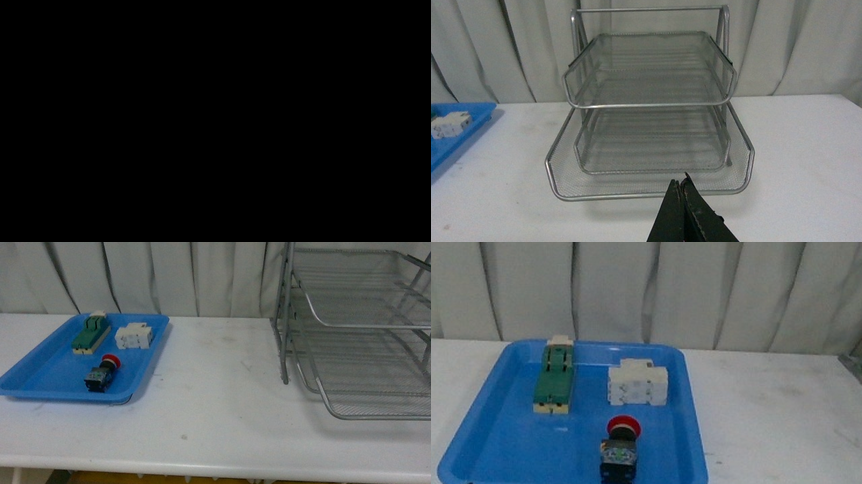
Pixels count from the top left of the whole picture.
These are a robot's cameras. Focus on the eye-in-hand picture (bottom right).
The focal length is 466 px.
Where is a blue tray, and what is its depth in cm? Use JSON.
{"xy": [513, 443], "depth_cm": 53.0}
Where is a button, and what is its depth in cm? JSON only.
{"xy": [620, 449], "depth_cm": 47.6}
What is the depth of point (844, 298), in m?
0.69
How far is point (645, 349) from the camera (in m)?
0.69
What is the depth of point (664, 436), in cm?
55.1
